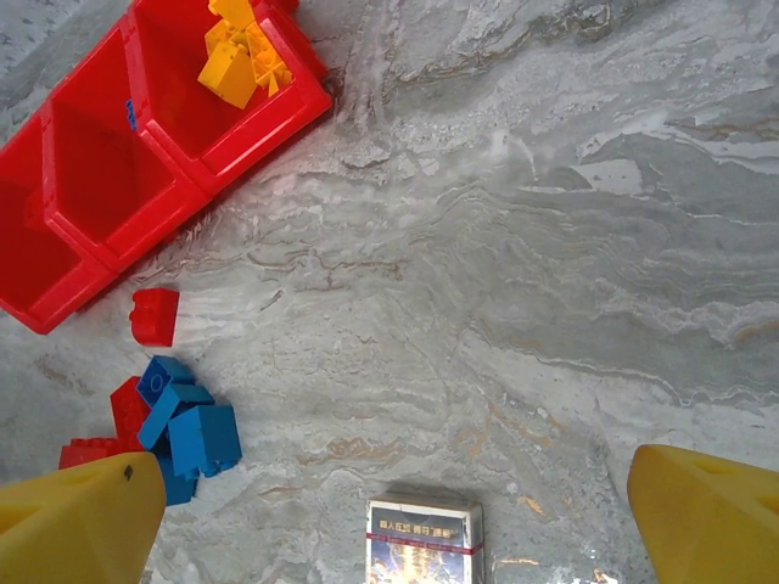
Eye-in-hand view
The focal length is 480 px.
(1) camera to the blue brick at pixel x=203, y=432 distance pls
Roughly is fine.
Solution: 31 centimeters.
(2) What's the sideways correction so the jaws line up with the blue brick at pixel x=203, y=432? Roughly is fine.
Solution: 13 centimeters to the left.
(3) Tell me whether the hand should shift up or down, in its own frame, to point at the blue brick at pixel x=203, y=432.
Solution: Down.
